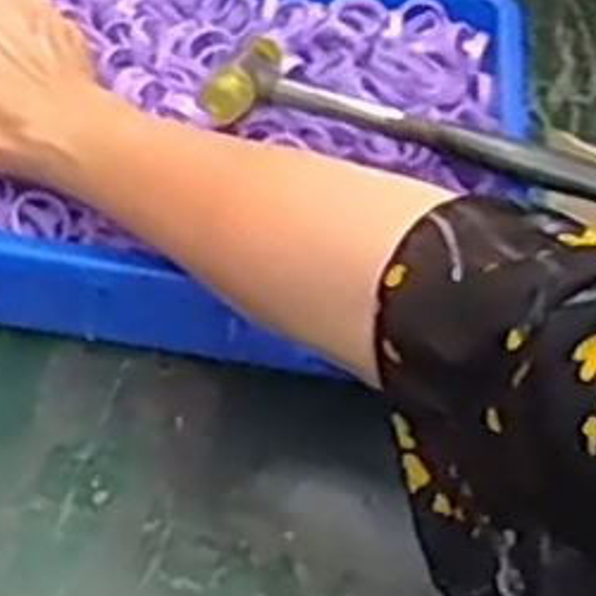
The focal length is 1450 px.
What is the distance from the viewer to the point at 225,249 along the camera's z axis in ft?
1.780

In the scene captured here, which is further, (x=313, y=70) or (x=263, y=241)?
(x=313, y=70)

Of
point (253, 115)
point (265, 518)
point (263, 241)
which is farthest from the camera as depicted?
point (253, 115)

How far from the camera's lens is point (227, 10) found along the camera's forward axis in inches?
28.97

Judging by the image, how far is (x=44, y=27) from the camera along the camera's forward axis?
2.007 ft

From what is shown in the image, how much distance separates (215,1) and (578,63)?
0.225m

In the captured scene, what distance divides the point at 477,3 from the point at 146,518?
0.333 metres

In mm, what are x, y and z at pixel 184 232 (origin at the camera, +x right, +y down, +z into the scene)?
(-43, -25, 550)

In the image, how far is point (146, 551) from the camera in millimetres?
576

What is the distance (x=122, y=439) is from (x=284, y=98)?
0.183m

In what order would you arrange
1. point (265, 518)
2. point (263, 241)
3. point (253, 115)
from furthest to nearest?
point (253, 115) > point (265, 518) > point (263, 241)

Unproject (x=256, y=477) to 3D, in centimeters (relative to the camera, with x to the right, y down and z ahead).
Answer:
(-1.8, 7.6, 61.5)

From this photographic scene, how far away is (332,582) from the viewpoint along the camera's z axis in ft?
1.916

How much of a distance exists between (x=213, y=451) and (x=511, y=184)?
0.183m

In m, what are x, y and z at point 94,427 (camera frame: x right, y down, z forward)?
(-0.086, 0.055, 0.607)

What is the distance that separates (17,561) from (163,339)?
12.0 centimetres

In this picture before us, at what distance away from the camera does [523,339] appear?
1.467 feet

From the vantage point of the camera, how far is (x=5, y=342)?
627mm

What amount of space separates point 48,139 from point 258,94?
139mm

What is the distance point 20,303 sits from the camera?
0.617m

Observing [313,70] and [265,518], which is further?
[313,70]

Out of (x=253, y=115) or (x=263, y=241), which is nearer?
(x=263, y=241)

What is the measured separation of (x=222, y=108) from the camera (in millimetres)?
655
